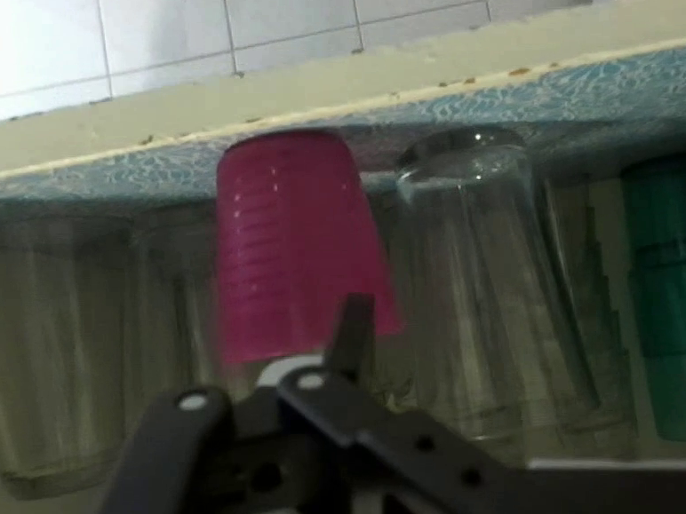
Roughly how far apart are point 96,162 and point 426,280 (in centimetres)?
14.8

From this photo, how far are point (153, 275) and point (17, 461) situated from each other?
0.368ft

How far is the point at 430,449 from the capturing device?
90 mm

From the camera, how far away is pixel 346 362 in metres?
0.126

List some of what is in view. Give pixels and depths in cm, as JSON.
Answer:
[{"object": "pink cup", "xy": [293, 252], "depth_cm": 24.8}]

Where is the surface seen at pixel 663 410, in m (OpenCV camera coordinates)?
(0.232, 0.112, 0.452)

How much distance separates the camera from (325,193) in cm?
26.0

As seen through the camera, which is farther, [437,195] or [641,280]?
[641,280]

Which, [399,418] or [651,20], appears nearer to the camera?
[399,418]

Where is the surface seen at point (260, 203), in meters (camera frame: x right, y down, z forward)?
(-0.031, -0.020, 0.253)

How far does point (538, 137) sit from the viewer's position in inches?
12.86

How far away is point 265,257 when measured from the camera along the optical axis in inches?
9.74

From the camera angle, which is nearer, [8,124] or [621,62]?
[621,62]

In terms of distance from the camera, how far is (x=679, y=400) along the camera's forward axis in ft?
1.439

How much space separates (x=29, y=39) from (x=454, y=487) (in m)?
0.619

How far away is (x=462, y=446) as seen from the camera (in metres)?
0.090

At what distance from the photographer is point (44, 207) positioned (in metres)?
0.318

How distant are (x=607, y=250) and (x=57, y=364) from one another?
0.368m
